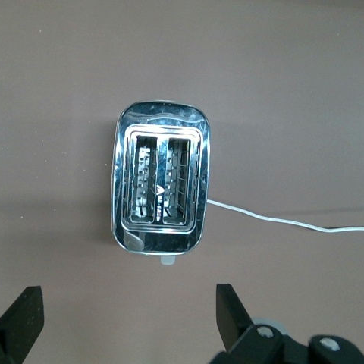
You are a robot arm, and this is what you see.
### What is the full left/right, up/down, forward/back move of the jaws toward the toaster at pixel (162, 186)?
36 millimetres to the right, 18 millimetres up, 316 millimetres forward.

